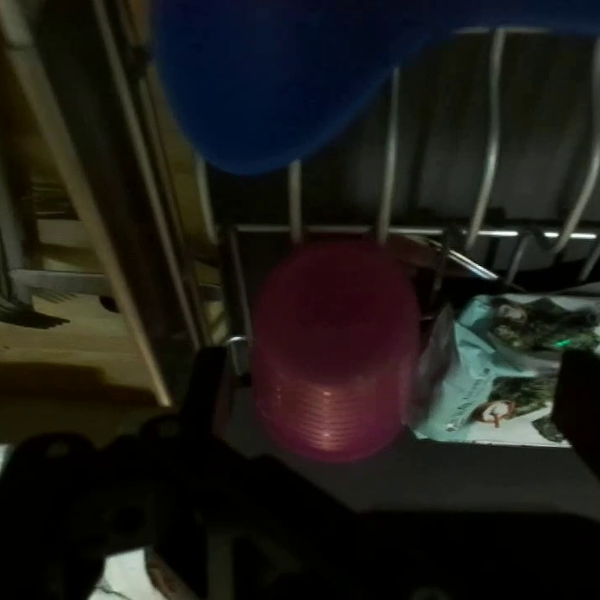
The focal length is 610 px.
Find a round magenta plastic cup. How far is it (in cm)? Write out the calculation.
Position in the image: (337, 317)
Opposite edges: (252, 346), (417, 354)
Span in the image = √((417 − 252)² + (354 − 346)²) = 165 px
Real span ≈ 5.8 cm
Depth = focal length × real span ÷ span in the image = 610 × 5.8 ÷ 165 = 21.4 cm
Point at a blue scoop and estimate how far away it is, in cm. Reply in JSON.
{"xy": [274, 65], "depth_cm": 16.3}
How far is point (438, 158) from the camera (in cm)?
24.7
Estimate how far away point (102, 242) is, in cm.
17.0
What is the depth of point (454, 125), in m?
0.235
